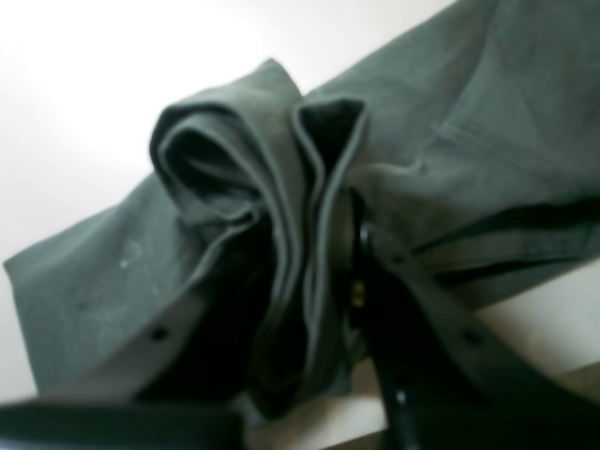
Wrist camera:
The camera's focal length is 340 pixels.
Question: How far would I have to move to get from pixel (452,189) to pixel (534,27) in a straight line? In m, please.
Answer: 0.071 meters

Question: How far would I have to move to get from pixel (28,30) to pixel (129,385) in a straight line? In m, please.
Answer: 0.202 meters

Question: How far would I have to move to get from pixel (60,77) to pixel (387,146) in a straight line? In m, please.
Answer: 0.163 meters

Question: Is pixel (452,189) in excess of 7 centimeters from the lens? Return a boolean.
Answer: True

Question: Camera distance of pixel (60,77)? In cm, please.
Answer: 17.3 centimeters

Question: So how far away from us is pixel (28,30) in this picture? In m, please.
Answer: 0.174 meters

